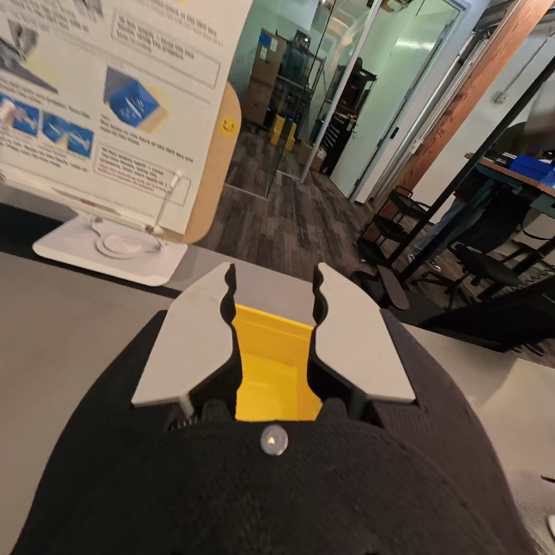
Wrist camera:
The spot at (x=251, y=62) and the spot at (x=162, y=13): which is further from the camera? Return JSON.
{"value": "spot at (x=251, y=62)"}
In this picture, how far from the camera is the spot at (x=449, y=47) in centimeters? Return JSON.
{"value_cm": 283}
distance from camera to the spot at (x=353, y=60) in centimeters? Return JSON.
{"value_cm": 282}
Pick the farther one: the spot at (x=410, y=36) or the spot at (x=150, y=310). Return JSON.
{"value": "spot at (x=410, y=36)"}
